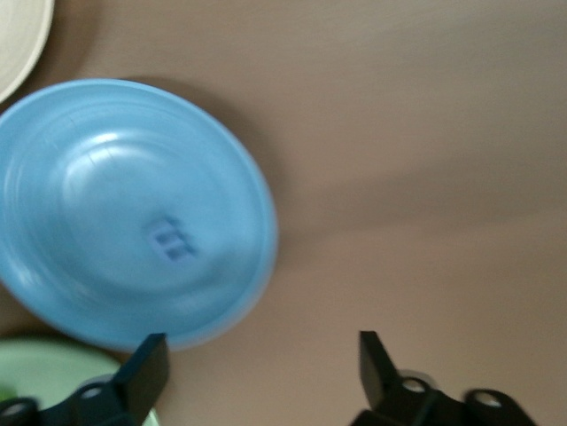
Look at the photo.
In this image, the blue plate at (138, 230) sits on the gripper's left.
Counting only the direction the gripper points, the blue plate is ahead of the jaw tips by 3.9 inches.
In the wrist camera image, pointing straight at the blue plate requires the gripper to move up.
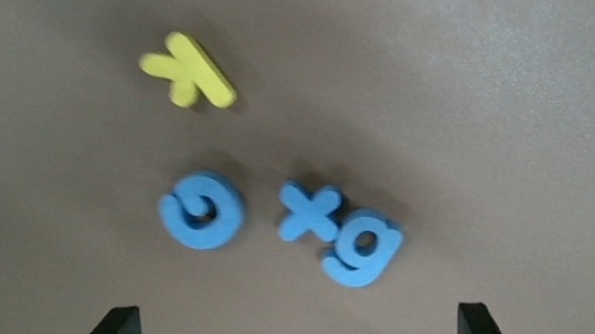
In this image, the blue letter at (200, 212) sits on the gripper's left.
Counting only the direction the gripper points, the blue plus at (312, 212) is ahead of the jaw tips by 2.2 inches.
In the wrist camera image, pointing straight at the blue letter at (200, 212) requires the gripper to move up.
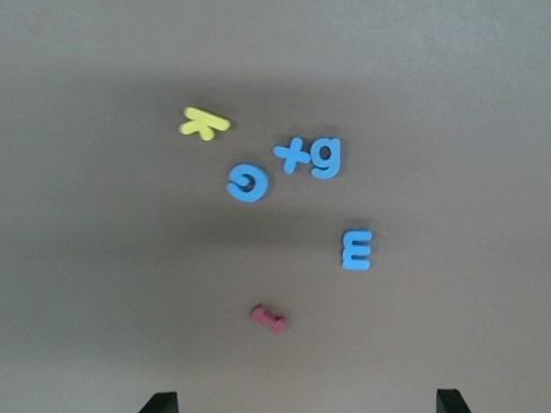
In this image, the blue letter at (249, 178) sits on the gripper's left.
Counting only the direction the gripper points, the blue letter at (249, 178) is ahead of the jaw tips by 8.3 inches.
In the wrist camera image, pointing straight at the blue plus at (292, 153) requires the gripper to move up.
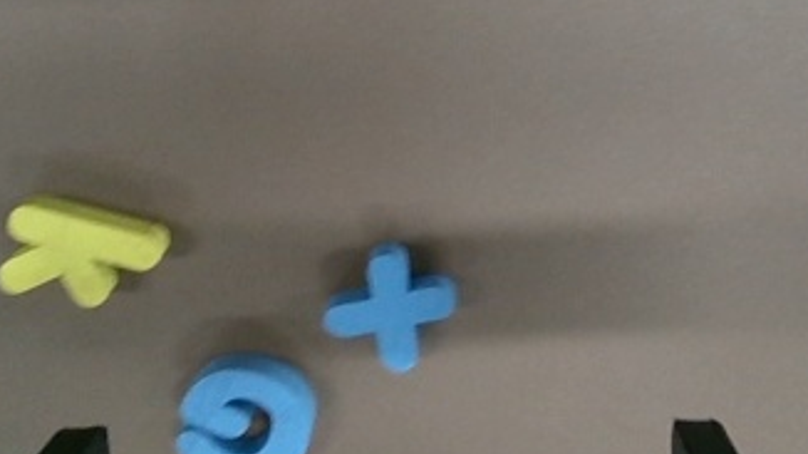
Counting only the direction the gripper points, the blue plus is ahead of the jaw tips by 2.2 inches.
